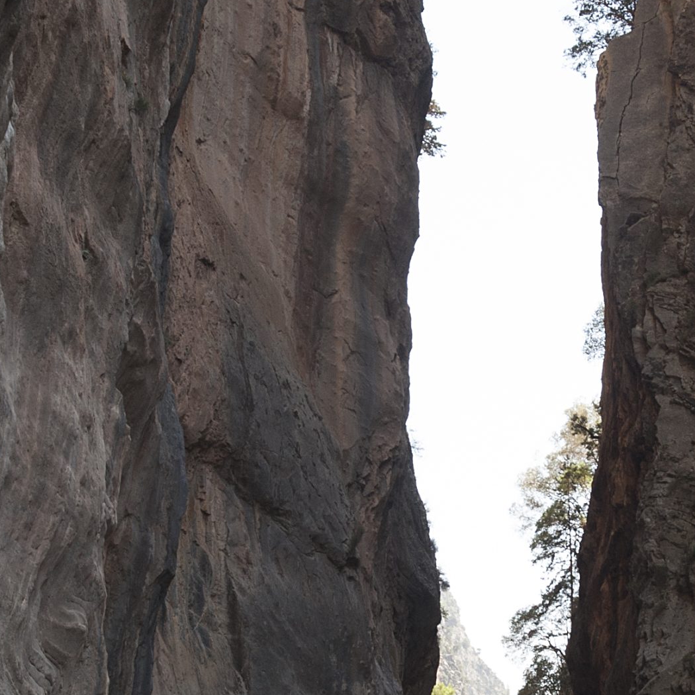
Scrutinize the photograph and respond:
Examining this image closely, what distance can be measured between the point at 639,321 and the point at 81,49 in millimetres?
15447

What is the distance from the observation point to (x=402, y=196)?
3527 cm

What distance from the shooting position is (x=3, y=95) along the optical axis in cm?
1220

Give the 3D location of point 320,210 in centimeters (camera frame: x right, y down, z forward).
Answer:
(-52, -271, 3259)

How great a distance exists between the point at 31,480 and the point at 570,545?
26.9 meters

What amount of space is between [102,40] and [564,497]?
2744cm

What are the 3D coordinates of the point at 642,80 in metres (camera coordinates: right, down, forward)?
(6.09, -5.50, 33.36)

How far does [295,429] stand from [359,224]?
6.07 metres

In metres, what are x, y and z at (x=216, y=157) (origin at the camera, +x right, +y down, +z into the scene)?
(-2.26, -3.30, 28.92)

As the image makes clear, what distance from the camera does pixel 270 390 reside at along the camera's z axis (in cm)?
2877

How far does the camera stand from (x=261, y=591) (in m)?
27.3

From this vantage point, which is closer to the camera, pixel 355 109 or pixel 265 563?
pixel 265 563

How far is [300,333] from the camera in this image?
103 ft

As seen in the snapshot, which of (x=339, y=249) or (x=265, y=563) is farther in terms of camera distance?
(x=339, y=249)

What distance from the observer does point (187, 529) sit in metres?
26.3

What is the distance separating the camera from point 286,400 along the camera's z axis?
95.8 ft

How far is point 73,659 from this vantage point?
18.1 metres

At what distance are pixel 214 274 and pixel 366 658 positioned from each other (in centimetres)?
745

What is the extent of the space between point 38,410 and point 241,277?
40.7ft

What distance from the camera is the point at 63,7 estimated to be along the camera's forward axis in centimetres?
1641
